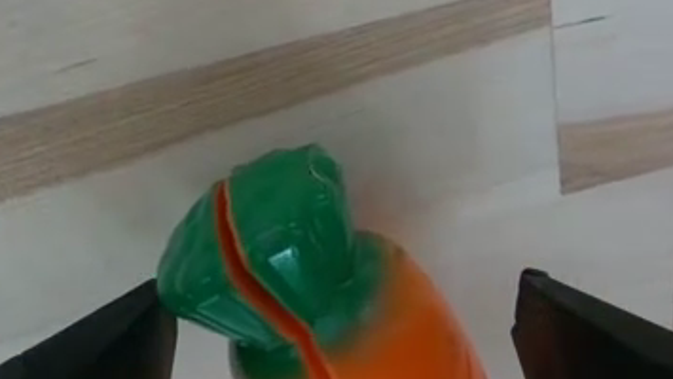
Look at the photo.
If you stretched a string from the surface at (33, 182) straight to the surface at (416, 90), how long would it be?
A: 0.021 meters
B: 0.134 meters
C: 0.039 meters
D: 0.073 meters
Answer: D
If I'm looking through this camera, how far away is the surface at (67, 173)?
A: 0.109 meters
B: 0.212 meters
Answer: A
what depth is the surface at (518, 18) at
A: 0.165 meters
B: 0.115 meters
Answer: B
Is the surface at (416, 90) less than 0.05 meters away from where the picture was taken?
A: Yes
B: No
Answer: B
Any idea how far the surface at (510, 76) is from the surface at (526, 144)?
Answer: 0.015 meters.
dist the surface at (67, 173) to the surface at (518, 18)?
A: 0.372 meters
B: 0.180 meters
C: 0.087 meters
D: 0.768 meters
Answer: C
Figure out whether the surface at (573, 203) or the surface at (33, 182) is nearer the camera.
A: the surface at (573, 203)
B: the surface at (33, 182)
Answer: B
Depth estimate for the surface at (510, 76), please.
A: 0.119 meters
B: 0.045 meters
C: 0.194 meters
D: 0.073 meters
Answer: A
